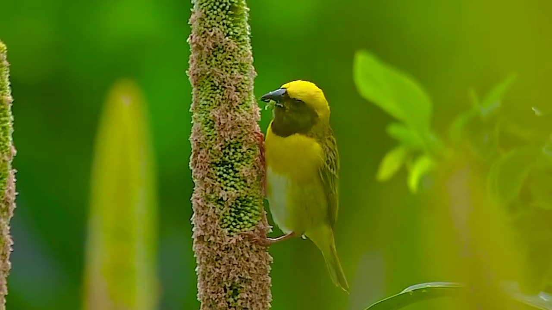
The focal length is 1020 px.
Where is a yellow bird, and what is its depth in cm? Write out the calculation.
Pixel: (303, 170)
Edge pixels: (291, 82), (338, 286)
Span in the image = √((338 - 291)² + (286 - 82)²) = 209 px
Actual span ≈ 14.9 cm
Distance = focal length × actual span / span in the image = 1020 × 14.9 / 209 = 72.7 cm
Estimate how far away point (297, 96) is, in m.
0.698
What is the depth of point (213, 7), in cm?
52.8
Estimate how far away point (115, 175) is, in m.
0.349
